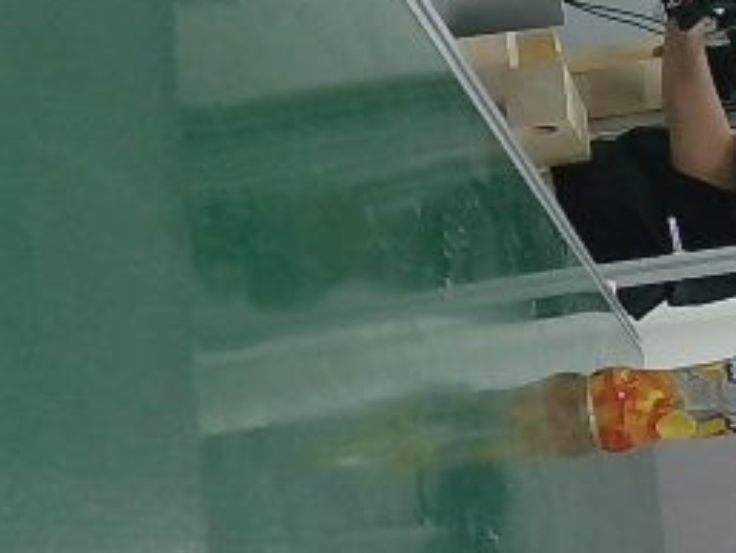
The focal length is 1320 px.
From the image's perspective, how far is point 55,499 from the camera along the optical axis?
0.742ft

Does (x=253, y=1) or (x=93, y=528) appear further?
(x=253, y=1)

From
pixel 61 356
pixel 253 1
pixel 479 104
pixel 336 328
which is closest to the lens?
pixel 61 356

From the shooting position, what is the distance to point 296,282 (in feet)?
1.18

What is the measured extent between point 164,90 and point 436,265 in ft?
0.87

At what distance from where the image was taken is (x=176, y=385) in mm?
278

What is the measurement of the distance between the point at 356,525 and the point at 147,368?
14.0 centimetres

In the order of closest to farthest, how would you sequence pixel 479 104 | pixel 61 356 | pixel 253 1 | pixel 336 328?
pixel 61 356, pixel 253 1, pixel 336 328, pixel 479 104

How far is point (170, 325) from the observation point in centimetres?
27.8

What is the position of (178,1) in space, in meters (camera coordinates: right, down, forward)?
(-0.042, -0.062, 0.304)

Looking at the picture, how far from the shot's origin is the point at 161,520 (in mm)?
263

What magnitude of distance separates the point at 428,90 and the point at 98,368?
352 mm

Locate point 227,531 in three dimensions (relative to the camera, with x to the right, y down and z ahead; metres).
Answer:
(-0.031, 0.056, 0.294)

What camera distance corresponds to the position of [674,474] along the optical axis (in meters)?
1.74

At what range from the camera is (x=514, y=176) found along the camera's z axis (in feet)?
2.58

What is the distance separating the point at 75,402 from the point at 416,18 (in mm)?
368

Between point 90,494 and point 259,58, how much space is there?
0.15 m

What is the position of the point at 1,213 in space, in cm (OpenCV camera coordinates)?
(-5.9, -1.0, 22.1)

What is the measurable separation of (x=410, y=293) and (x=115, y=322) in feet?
0.80

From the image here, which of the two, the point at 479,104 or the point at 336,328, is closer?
the point at 336,328

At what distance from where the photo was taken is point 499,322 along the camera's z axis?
694mm

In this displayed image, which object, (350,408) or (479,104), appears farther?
(479,104)

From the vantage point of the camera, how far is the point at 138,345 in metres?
0.26
